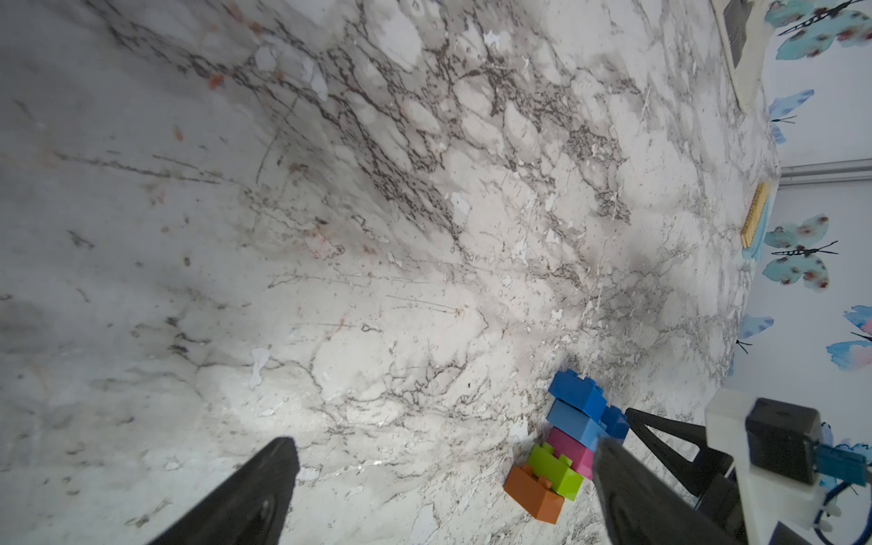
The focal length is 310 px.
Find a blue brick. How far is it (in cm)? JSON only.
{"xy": [579, 392], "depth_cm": 24.1}
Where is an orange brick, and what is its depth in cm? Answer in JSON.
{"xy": [528, 491], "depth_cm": 22.8}
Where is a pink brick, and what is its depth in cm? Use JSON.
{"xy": [564, 445], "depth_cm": 24.5}
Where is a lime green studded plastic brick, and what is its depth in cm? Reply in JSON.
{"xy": [549, 468], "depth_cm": 23.5}
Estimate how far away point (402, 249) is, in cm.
15.7
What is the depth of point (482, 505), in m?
0.22
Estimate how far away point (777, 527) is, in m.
0.18
